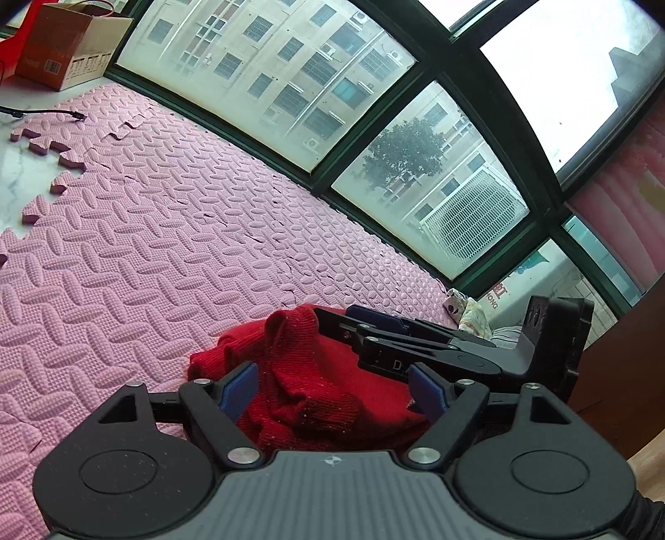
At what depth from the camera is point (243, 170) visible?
493 mm

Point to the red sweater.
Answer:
(316, 382)

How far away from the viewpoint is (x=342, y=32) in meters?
0.473

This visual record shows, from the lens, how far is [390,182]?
748mm

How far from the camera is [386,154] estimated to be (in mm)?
690

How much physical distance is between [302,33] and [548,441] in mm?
713

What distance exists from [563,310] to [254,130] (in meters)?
0.672

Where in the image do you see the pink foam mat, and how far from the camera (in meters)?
(146, 232), 0.259 meters

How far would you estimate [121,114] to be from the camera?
0.338 metres

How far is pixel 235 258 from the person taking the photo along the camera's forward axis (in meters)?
0.332

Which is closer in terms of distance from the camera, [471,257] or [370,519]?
[370,519]

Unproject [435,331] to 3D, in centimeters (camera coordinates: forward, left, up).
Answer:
(25.2, -8.6, -3.3)

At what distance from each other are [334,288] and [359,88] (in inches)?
18.24

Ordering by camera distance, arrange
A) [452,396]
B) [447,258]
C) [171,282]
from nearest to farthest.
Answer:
[452,396]
[171,282]
[447,258]

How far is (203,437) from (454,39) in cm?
76.1

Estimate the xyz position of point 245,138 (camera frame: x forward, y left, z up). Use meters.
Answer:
(0.601, 0.195, 0.340)

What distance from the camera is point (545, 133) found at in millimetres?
638

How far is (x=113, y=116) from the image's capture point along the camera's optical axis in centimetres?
32.1
